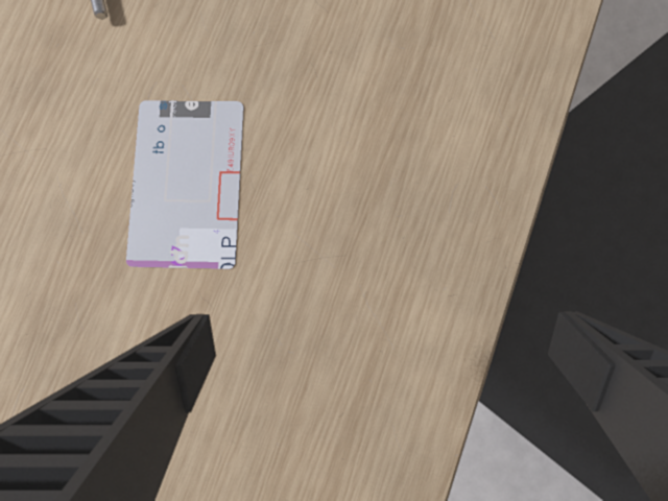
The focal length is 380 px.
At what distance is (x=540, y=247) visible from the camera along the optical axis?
3.093 ft

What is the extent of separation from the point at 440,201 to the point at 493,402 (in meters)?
0.873

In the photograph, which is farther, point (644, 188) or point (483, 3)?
point (644, 188)

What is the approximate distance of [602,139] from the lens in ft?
2.729

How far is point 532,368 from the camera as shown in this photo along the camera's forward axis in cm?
78.5

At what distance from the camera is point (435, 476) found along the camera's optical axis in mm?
173

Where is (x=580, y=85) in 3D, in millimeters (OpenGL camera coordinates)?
(710, 476, -1095)

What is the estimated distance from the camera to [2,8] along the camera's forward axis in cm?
20.6

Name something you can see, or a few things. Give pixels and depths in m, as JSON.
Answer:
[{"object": "card", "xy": [186, 185], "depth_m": 0.191}]

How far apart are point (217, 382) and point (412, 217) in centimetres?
12.3

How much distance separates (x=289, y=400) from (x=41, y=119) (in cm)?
19.2

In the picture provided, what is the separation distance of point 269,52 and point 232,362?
0.158 metres

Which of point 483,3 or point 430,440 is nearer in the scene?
point 430,440

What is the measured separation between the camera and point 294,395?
179mm

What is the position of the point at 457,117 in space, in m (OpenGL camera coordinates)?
(0.062, 0.067, -0.192)

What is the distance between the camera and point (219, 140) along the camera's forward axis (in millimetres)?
193

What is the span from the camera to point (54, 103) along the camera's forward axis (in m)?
0.199

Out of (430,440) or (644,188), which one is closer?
(430,440)
